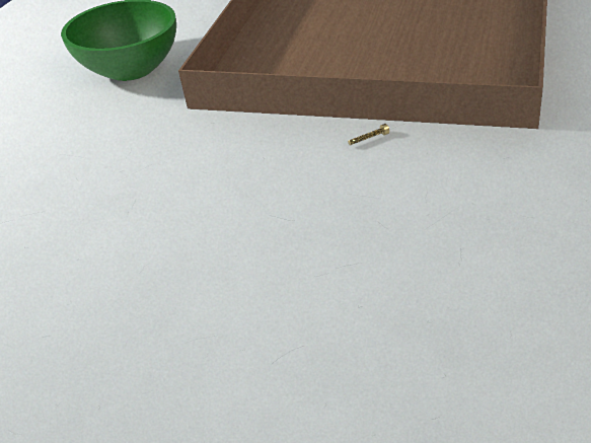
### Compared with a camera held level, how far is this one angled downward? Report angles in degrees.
39

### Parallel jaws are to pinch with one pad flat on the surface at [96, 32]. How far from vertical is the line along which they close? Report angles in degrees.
62

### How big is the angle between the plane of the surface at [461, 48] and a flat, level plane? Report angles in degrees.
0

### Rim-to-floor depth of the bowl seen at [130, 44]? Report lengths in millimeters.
36

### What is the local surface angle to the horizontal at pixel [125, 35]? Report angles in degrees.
51

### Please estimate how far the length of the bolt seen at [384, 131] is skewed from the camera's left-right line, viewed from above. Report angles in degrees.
27

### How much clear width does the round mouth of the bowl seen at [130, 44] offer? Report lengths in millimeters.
81

